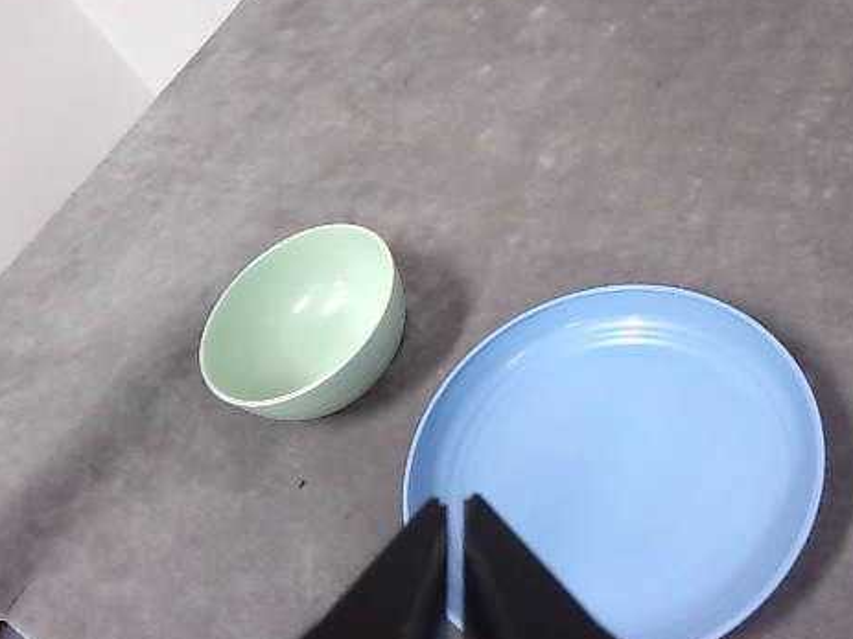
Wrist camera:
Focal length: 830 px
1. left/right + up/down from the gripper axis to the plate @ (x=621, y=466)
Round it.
8 cm to the right and 14 cm down
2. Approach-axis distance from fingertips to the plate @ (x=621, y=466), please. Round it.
24 cm
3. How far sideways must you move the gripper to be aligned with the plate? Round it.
8 cm to the right
